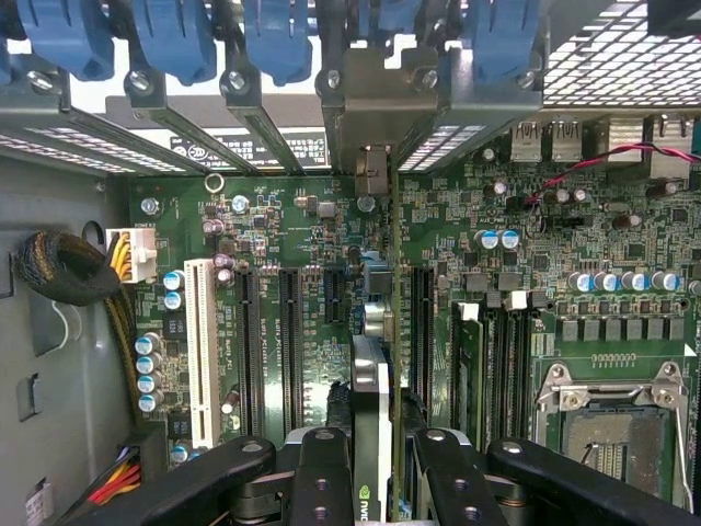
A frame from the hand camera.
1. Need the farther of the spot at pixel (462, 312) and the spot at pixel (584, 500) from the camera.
The spot at pixel (462, 312), I'd say.
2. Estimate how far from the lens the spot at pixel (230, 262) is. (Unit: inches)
The spot at pixel (230, 262) sits about 7.8 in away.
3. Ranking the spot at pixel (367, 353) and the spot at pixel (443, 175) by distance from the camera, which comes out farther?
That's the spot at pixel (443, 175).
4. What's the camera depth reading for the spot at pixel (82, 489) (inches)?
The spot at pixel (82, 489) sits about 6.8 in away.
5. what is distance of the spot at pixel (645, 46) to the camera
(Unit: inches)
Around 4.3 in.
